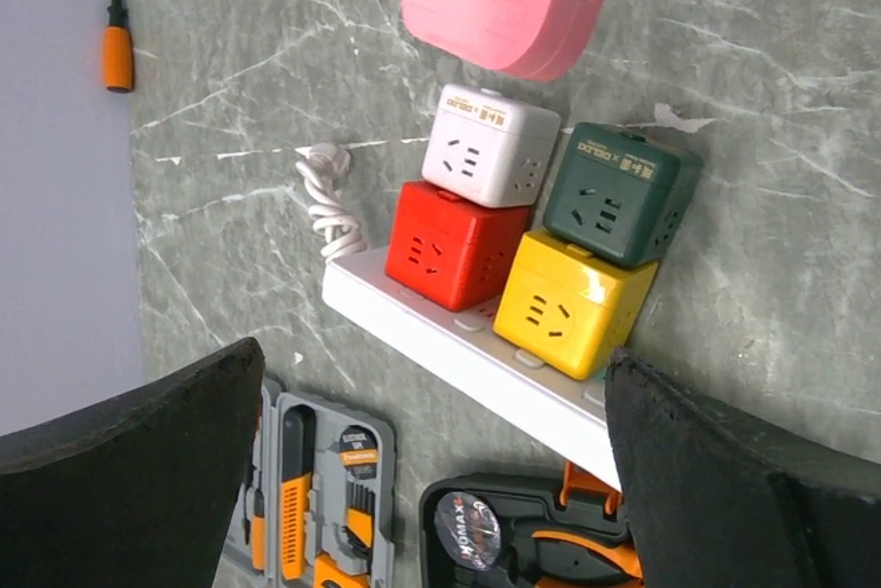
- Should a rope on the tool case at (x=307, y=544) be pulled leftwards to centre it in the frame?
- no
- With x growing to the right, is centre_x minus the tool case at (x=307, y=544)'s x greater than zero?
- yes
